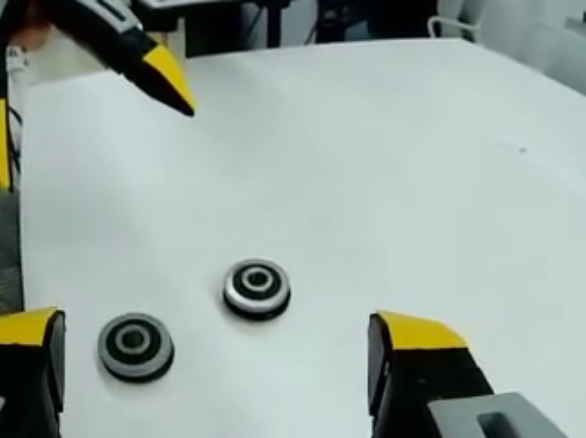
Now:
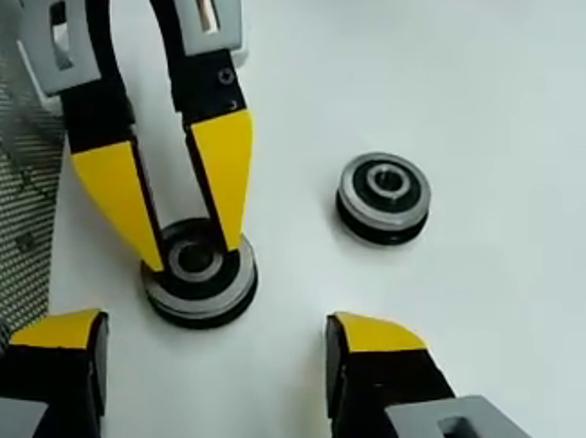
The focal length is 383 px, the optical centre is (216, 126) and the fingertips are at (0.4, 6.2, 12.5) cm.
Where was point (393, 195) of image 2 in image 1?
[262, 288]
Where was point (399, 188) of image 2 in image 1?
[266, 283]
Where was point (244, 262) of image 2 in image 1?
[163, 337]
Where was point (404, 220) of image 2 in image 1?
[272, 303]
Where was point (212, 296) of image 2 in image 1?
[144, 362]
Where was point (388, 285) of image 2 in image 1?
[267, 350]
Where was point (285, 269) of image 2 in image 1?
[192, 340]
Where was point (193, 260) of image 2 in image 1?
[131, 340]
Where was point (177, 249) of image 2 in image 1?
[120, 333]
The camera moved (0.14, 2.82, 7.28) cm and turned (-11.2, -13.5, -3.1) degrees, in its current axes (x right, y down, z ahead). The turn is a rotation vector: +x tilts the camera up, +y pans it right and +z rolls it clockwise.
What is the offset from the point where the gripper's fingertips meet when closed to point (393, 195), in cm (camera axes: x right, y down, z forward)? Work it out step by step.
Same point in image 1: (262, 288)
Lens distortion: too large to triangulate
Estimated depth ≈ 14.4 cm
Right of the camera ≈ 7.3 cm
Down from the camera ≈ 2.9 cm
From the fingertips = (right, down, depth) - fingertips = (7.3, 2.9, 14.4) - (0.4, 6.2, 12.5) = (6.9, -3.3, 1.9) cm
Would closing now pinch that exact spot? no
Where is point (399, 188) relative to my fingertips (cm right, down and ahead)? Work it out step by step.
Same point in image 1: (266, 283)
Lens distortion: too large to triangulate
Estimated depth ≈ 14.9 cm
Right of the camera ≈ 7.8 cm
Down from the camera ≈ 2.7 cm
From the fingertips = (right, down, depth) - fingertips = (7.8, 2.7, 14.9) - (0.4, 6.2, 12.5) = (7.4, -3.5, 2.4) cm
Would closing now pinch that exact spot? no
